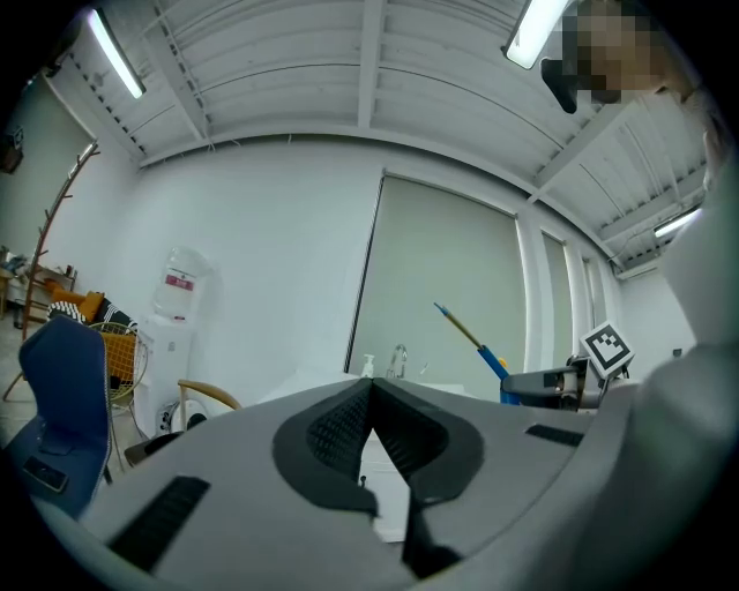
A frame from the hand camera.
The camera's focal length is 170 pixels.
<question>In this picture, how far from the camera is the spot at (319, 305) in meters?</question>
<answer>1.00 m</answer>
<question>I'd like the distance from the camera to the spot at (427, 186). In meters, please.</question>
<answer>1.46 m</answer>
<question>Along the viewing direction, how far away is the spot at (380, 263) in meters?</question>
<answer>1.25 m</answer>
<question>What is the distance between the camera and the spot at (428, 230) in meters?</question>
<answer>1.35 m</answer>
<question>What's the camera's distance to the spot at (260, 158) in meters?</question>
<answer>1.22 m</answer>
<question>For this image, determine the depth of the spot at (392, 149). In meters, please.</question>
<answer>1.33 m</answer>
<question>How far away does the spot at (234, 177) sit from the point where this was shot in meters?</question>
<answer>1.16 m</answer>
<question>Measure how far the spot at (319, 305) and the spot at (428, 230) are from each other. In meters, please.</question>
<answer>1.05 m</answer>
